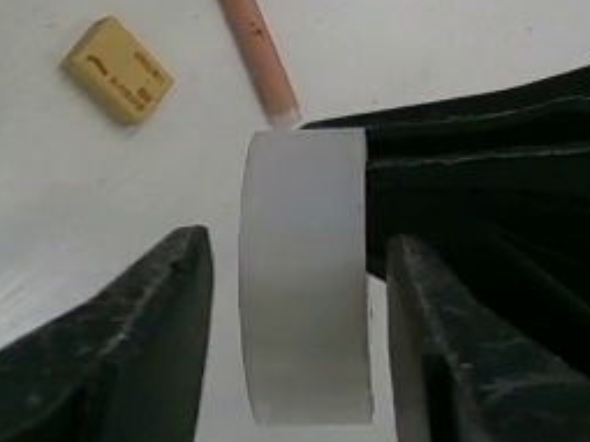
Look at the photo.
How wide do my fingers need to spread to hold the tan eraser located at 112,65?
1.0 inches
Need the tan eraser located at 112,65's length.
1.3 inches
